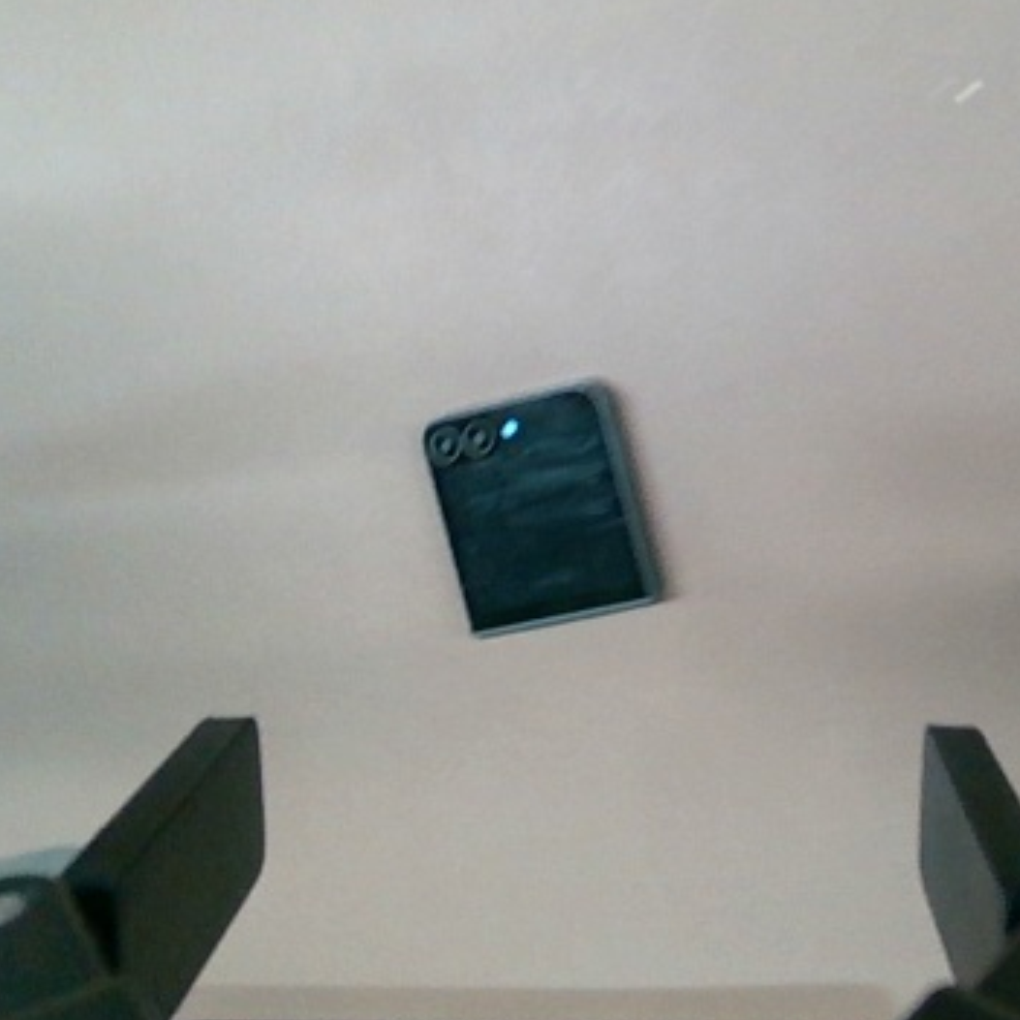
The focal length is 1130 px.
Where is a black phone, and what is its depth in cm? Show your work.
Location: (536, 486)
Edges: (512, 399), (567, 616)
Size in pixels = √((567 − 512)² + (616 − 399)²) = 224 px
Actual size ≈ 8.4 cm
Depth = focal length × actual size ÷ size in pixels = 1130 × 8.4 ÷ 224 = 42.4 cm
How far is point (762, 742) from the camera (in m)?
0.415
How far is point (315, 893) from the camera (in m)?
0.459
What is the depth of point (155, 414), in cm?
45.7
